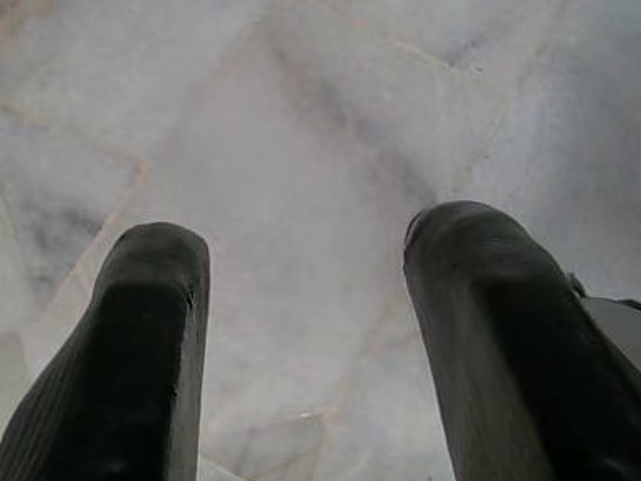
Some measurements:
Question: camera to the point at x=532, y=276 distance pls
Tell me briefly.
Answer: It's roughly 7.6 cm from the lens.

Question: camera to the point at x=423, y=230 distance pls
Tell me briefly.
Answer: It's roughly 10.4 cm from the lens.

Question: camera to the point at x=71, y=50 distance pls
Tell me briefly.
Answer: It's roughly 66.3 cm from the lens.

